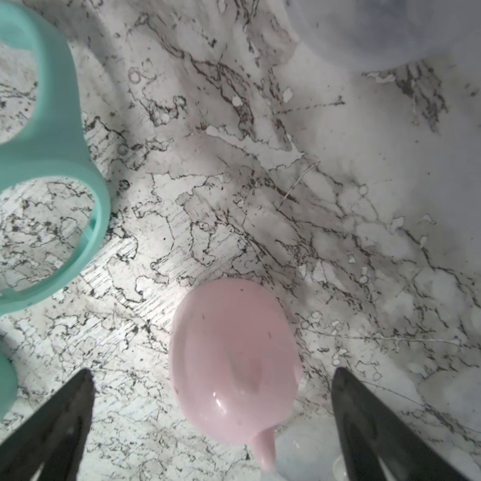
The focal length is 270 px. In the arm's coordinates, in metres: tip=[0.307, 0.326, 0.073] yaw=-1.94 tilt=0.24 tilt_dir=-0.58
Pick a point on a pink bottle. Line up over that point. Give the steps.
Pink bottle: at (235, 364)
Going straight down, the gripper lands at: (213, 362)
Error right in the image ≈ 0.009 m
Error up in the image ≈ -0.001 m
Image right, in the arm's axes = (cos(yaw), sin(yaw)) = (cos(-1.94), sin(-1.94)) = (-0.361, -0.933)
Image up, in the arm's axes = (-sin(yaw), cos(yaw)) = (0.933, -0.361)
Move = error right * image right + error up * image up = 0.009 * (-0.361, -0.933) + (-0.001) * (0.933, -0.361) = (-0.004, -0.008) m
New position = tip + move = (0.307, 0.326) + (-0.004, -0.008) = (0.303, 0.318) m
Length of the move = sqrt((-0.004)^2 + (-0.008)^2) = 0.009 m
Lined up to begin with (within 0.02 m)? 0.009 < 0.02, so yes
